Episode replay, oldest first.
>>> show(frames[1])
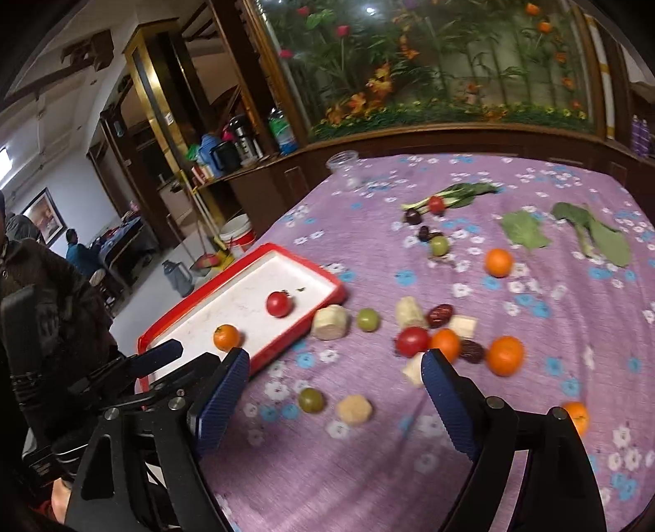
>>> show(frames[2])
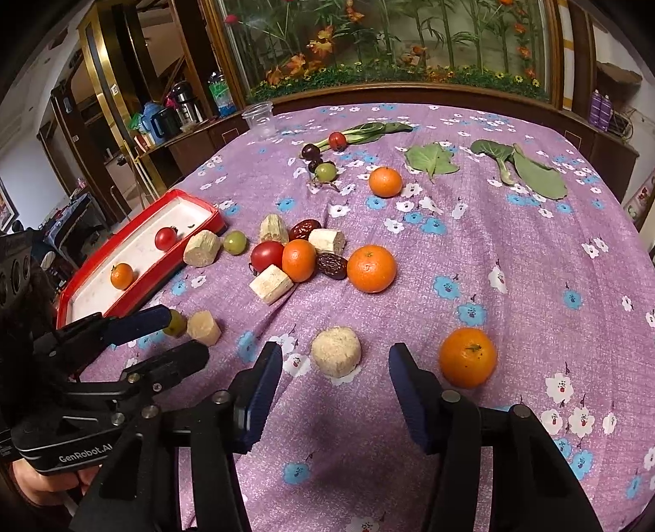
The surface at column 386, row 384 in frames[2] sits fourteen centimetres from the camera.
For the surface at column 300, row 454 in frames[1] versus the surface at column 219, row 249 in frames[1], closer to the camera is the surface at column 300, row 454 in frames[1].
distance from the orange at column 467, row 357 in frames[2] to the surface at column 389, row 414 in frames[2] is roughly six centimetres
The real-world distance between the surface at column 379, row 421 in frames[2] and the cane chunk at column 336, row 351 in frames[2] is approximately five centimetres.
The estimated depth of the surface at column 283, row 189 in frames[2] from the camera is thirty-four centimetres.
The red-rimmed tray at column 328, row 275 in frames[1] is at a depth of thirty-three centimetres.
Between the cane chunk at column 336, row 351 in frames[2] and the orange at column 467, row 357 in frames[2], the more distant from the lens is the cane chunk.
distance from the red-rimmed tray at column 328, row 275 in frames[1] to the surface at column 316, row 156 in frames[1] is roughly one hundred thirty-four centimetres
